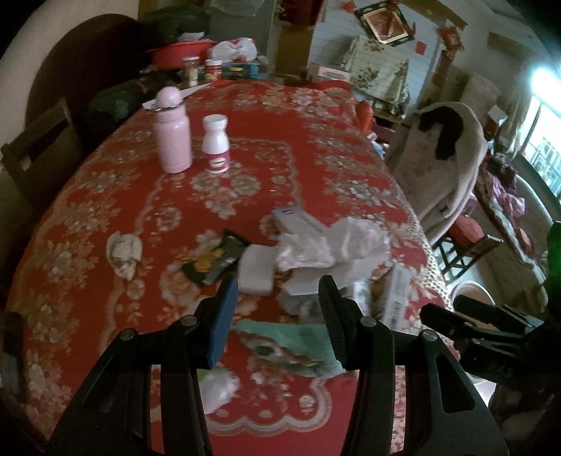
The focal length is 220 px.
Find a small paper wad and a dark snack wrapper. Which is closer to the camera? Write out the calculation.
Small paper wad: at (124, 251), depth ≈ 22.2 cm
Dark snack wrapper: at (214, 260), depth ≈ 25.2 cm
Depths: 22.2 < 25.2
Closer: small paper wad
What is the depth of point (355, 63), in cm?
192.7
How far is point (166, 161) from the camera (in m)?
0.361
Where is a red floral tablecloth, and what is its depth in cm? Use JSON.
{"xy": [288, 116], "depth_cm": 64.3}
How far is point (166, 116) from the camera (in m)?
0.295
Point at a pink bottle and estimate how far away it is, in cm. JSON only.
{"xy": [174, 133], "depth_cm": 32.3}
